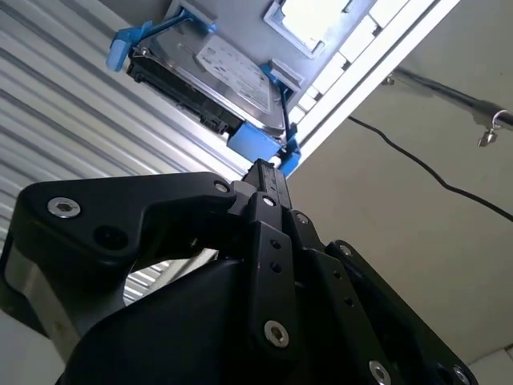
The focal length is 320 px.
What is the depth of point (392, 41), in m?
0.299
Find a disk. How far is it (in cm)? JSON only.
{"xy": [233, 76], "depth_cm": 21.6}
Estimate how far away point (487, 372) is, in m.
2.077
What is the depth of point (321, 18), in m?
0.272
